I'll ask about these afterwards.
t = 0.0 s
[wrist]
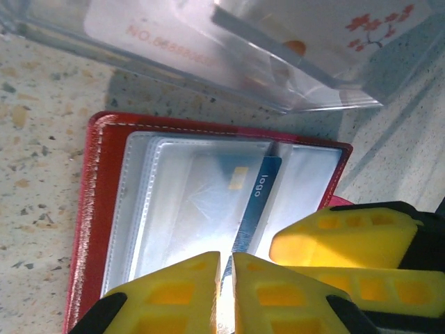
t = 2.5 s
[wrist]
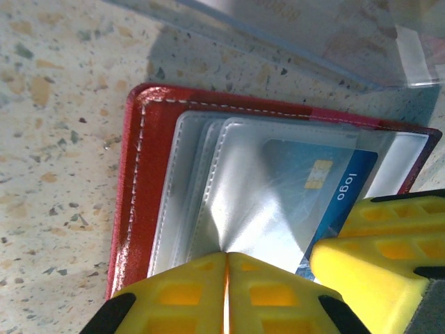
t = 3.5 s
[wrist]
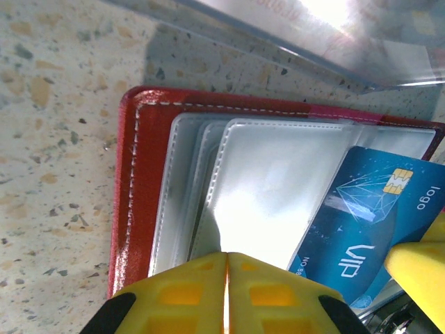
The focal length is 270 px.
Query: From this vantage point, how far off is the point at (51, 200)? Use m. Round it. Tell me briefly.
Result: 0.06 m or so.
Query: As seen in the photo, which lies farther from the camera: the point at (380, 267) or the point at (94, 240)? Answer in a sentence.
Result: The farther one is the point at (380, 267).
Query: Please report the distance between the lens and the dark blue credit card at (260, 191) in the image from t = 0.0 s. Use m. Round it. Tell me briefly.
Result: Roughly 0.13 m from the viewpoint.
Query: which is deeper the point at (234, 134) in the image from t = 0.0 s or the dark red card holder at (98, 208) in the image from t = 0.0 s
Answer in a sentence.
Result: The point at (234, 134) in the image from t = 0.0 s lies farther out.
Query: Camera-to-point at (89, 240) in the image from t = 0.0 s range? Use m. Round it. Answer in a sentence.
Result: It's about 0.09 m away.
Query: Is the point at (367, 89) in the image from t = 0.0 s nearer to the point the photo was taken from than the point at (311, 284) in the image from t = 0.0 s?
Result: No.
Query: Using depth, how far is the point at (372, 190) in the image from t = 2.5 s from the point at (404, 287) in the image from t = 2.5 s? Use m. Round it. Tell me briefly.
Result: Somewhere around 0.06 m.
